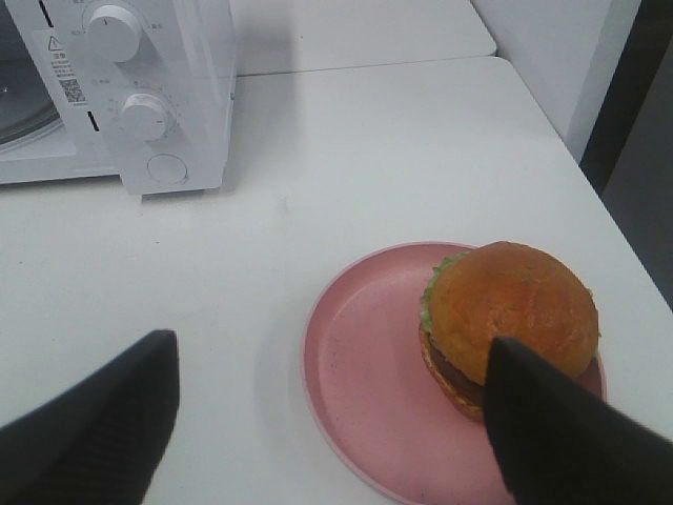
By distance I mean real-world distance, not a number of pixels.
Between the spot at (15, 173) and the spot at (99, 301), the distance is 16.1 cm.
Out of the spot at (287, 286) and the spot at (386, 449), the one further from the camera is the spot at (287, 286).
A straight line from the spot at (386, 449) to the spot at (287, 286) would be 15.6 cm long.
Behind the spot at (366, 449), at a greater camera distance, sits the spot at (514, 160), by 19.8 cm.
